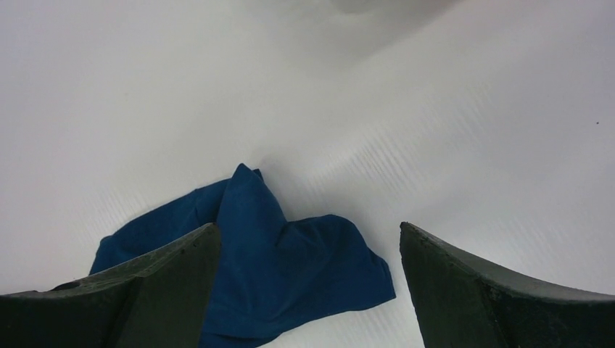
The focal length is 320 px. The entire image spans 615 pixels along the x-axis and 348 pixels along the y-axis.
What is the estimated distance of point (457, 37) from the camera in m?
0.243

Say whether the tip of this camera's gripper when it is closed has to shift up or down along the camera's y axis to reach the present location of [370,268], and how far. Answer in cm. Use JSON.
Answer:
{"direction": "down", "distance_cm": 4.3}

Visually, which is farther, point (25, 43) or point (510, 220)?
point (25, 43)

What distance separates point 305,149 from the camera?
0.250 m

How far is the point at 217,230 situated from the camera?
14.2 cm

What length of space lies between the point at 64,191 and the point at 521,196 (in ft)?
1.227

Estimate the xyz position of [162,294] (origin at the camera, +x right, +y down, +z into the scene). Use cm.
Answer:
(-4.3, 3.5, 8.9)

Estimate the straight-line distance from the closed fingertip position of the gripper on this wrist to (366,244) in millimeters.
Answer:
107

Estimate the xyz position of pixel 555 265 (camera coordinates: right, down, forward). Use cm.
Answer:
(18.0, 6.8, 22.5)

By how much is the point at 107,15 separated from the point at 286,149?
20.2 cm

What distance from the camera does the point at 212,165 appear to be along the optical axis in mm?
257

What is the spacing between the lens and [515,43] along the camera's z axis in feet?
0.781

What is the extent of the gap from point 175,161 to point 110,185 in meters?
0.061

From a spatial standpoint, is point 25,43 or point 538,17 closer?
point 538,17

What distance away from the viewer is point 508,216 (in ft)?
0.759

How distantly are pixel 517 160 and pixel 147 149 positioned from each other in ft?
0.970

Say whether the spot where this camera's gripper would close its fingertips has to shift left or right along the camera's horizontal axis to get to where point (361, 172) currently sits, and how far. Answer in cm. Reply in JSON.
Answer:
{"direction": "right", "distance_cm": 4.1}

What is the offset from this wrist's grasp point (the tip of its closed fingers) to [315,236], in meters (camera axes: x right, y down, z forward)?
(0.005, 0.017, 0.069)

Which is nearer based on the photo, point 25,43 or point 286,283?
point 286,283

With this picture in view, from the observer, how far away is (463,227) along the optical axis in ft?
0.770

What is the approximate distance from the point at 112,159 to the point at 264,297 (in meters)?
0.180

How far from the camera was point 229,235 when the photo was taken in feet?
0.680

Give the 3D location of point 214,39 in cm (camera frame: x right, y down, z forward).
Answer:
(-8.2, -11.4, 26.4)

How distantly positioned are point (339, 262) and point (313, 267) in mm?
22

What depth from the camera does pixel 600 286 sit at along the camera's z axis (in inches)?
8.69
